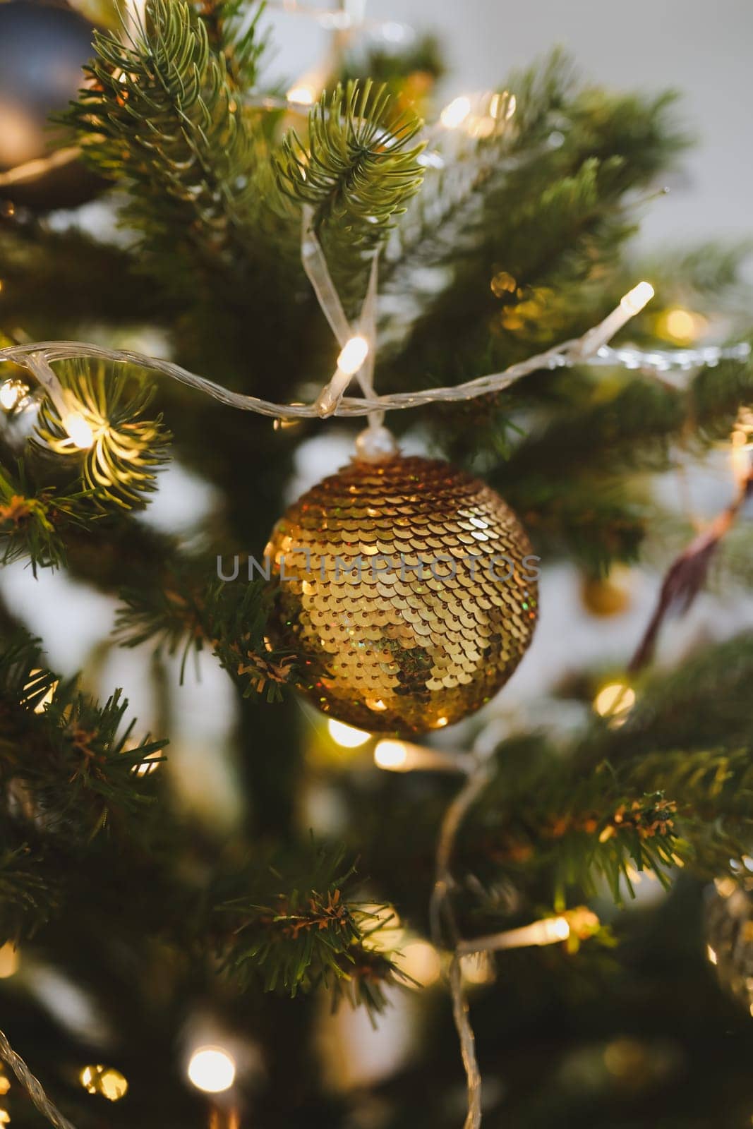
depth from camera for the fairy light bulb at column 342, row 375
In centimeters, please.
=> 22.6 cm
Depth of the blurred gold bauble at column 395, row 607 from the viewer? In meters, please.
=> 0.241 m
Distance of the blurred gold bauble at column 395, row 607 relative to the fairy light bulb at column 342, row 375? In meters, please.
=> 0.053 m
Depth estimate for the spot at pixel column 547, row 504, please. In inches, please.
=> 12.9 in
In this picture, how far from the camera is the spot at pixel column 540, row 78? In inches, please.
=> 12.2 in
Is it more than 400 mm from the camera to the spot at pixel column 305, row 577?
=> No
